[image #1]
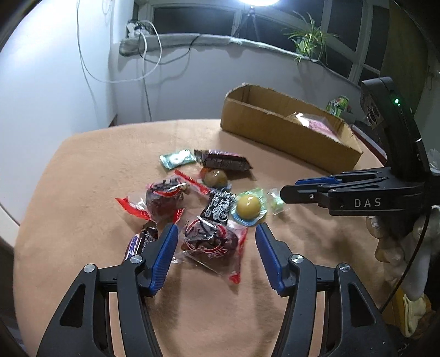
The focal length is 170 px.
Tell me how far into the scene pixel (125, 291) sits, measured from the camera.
Roughly 50 millimetres
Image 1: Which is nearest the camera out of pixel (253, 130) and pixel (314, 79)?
Pixel (253, 130)
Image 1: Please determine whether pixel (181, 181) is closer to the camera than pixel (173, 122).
Yes
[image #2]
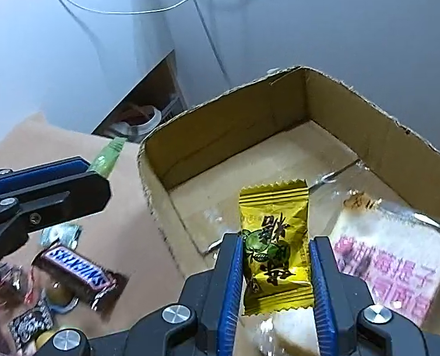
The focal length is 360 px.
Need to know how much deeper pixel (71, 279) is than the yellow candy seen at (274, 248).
Roughly 144 millimetres
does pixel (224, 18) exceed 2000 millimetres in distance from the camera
No
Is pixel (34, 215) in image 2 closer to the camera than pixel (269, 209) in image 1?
Yes
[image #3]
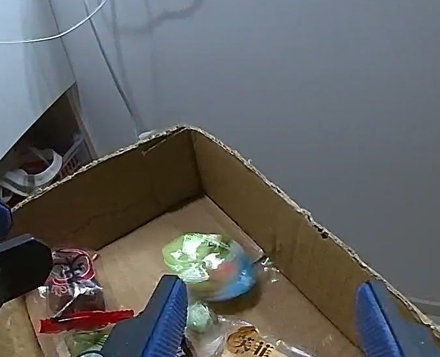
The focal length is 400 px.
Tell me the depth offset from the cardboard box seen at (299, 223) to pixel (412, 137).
Roughly 349 millimetres
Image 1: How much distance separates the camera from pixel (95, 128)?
Roughly 412 millimetres
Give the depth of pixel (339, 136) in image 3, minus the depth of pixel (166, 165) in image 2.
293 millimetres
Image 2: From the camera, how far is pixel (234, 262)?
Roughly 103 millimetres
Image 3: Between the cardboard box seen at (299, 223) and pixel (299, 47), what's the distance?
Roughly 391 millimetres
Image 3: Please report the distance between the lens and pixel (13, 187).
Roughly 731 millimetres
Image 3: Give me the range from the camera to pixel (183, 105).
Roughly 678 millimetres
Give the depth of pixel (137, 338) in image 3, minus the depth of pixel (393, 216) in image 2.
-112 millimetres
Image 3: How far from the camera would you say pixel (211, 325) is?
Roughly 215 millimetres
